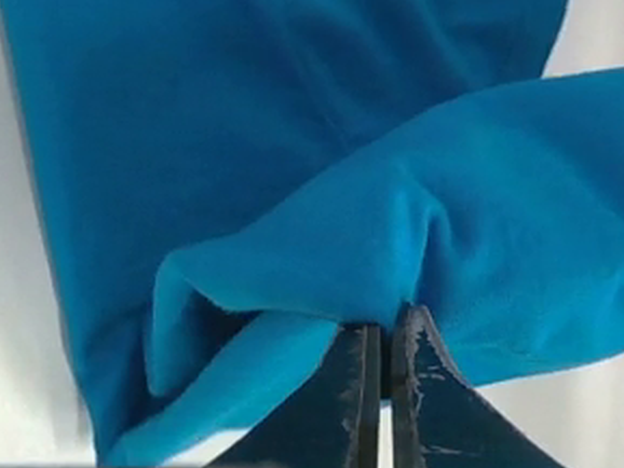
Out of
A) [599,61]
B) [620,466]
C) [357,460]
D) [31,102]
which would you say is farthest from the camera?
[620,466]

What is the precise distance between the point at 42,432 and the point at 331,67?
5.68 inches

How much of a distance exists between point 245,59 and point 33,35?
2.50 inches

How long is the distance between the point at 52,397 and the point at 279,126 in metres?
0.107

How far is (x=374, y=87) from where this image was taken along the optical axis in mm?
288

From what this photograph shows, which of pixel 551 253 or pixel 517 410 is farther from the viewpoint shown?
pixel 517 410

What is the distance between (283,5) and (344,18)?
23 mm

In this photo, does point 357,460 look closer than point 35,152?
Yes

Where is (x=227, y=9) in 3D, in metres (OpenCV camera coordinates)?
(-0.025, -0.069, 0.256)

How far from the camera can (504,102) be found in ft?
0.656

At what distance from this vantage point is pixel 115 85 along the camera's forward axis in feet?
0.797

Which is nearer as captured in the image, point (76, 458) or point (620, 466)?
point (76, 458)

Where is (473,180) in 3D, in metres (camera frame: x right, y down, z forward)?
(0.035, -0.012, 0.177)

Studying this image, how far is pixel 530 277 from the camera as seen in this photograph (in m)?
0.177

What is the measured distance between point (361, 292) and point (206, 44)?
13.7cm

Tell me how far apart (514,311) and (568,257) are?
0.060 feet

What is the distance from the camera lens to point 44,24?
228mm

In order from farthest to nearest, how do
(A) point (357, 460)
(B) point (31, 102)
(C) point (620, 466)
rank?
(C) point (620, 466), (B) point (31, 102), (A) point (357, 460)

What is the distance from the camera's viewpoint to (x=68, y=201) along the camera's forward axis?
24.2 centimetres

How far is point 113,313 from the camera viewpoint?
0.252 metres

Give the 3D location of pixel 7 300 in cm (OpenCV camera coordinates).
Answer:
(-8.4, 1.8, 24.2)

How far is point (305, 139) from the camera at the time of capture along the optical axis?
0.908 ft

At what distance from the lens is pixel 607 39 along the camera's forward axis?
0.381 m
